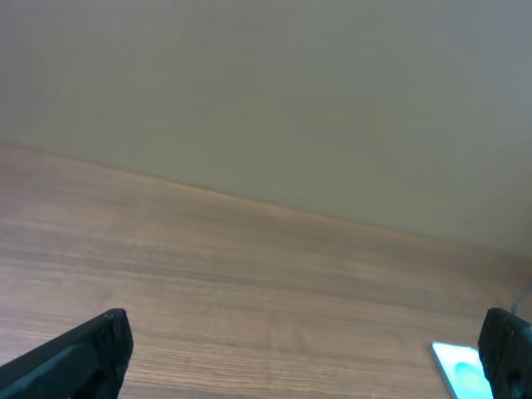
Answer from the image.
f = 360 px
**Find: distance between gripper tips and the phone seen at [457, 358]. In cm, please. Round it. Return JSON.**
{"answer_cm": 40}

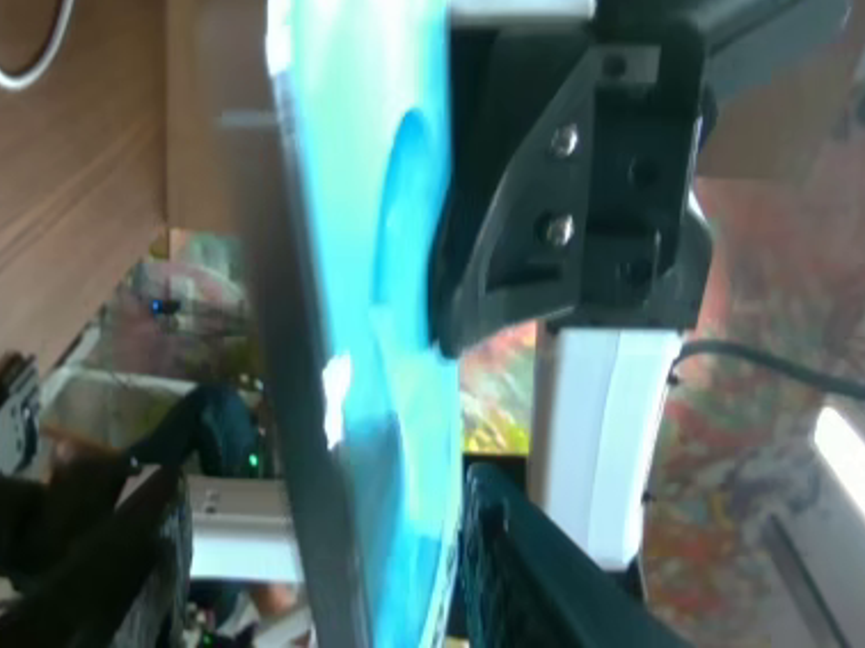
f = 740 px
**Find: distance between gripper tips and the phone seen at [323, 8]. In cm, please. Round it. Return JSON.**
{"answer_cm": 6}

